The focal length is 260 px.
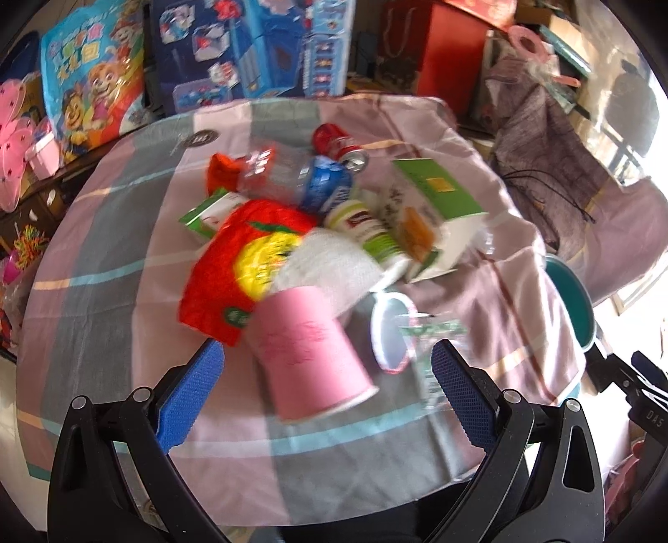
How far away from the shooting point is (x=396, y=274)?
0.25 m

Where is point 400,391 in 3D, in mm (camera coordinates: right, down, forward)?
(65, 106, 201)

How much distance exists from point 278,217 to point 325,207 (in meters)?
0.05

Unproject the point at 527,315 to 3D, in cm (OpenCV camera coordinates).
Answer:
(24.7, 5.5, 24.1)

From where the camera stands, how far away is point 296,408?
0.14 m

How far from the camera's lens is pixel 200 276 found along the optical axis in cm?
19.8

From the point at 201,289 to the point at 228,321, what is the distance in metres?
0.04

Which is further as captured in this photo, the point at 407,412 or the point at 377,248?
the point at 377,248

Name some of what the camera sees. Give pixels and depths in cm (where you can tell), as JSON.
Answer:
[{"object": "clear wrapper", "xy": [434, 334]}, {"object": "red can", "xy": [338, 144], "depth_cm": 33.6}, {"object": "red bag", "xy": [238, 267], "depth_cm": 19.8}, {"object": "white round lid", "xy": [393, 332], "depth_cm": 21.7}, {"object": "green box", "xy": [439, 201], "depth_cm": 20.6}, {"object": "white paper towel", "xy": [330, 267], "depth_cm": 22.2}]

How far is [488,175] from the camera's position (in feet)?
1.17

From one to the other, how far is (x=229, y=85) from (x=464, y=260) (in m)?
0.55

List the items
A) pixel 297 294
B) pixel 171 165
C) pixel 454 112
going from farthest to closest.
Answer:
pixel 454 112 > pixel 171 165 > pixel 297 294

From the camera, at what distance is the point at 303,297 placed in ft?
0.56

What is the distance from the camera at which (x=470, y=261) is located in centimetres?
28.6

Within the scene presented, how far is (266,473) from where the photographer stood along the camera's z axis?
0.15 m

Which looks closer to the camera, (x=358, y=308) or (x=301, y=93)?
(x=358, y=308)

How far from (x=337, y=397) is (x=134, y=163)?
56.1cm

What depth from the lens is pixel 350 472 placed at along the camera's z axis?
0.15 meters
